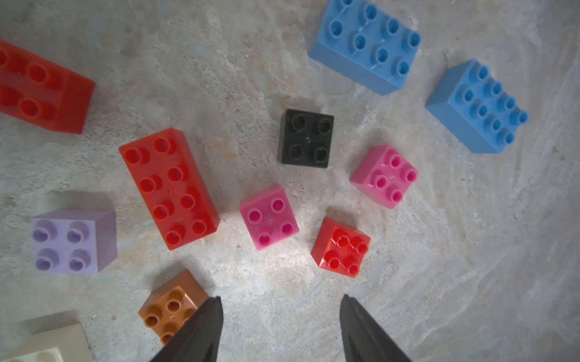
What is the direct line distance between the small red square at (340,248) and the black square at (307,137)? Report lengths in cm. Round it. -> approximately 8 cm
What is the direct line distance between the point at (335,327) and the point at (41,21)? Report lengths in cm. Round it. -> approximately 27 cm
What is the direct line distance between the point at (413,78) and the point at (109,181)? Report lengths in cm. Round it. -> approximately 22 cm
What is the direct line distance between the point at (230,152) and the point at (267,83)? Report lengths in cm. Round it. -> approximately 5 cm
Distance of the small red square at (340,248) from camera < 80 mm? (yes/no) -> no
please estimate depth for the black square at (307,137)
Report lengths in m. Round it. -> approximately 0.13 m
